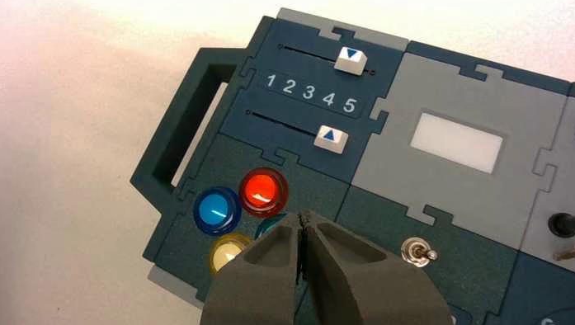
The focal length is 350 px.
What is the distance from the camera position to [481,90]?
223 millimetres

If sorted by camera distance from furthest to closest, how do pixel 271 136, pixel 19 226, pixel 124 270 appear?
1. pixel 19 226
2. pixel 124 270
3. pixel 271 136

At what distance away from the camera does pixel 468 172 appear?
8.34 inches

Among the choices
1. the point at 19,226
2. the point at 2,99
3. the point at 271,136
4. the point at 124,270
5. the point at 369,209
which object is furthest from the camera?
the point at 2,99

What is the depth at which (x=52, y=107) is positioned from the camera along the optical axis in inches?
15.50

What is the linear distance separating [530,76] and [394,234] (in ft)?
0.432

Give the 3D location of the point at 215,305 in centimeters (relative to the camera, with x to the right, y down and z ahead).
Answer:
(-1.5, 2.9, 7.1)

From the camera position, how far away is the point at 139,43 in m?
0.395

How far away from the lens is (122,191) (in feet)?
1.140

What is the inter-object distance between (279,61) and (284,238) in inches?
7.01

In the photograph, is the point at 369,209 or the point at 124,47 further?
the point at 124,47

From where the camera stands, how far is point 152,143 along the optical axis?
25.7 centimetres

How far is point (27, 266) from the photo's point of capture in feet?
1.132

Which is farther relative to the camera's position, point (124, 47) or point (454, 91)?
point (124, 47)

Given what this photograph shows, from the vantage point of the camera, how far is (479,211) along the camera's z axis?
20.5cm

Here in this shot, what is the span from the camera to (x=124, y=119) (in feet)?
1.217

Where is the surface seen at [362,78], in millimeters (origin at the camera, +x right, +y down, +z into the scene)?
(51, -57, 240)

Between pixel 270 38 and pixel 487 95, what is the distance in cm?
15.3

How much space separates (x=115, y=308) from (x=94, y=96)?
0.228 meters

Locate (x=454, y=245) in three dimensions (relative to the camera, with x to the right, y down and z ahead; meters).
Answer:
(0.096, 0.047, 0.202)

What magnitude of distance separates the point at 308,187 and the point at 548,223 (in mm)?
135

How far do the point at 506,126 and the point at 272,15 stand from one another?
0.255 m

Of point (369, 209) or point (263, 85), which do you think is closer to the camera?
point (369, 209)
